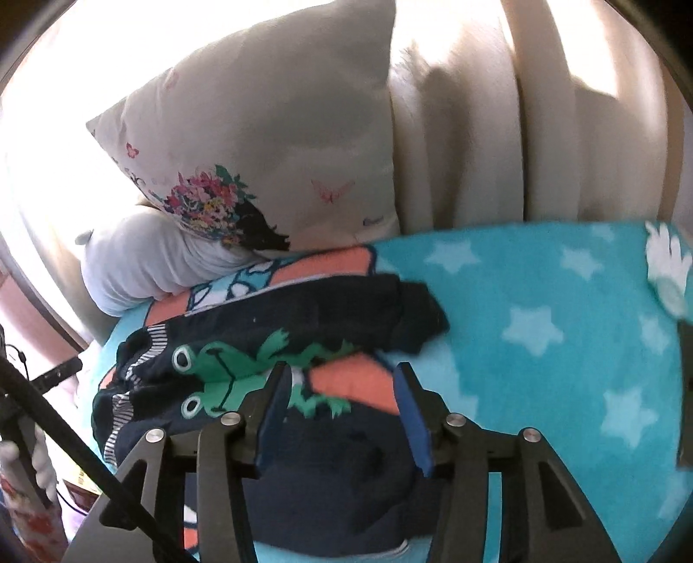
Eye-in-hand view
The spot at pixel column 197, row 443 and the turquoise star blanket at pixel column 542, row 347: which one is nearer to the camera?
the spot at pixel column 197, row 443
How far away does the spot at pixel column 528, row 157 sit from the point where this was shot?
21.3 cm
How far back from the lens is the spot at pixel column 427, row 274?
25.6 cm
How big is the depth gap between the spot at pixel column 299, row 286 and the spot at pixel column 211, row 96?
14.0 cm
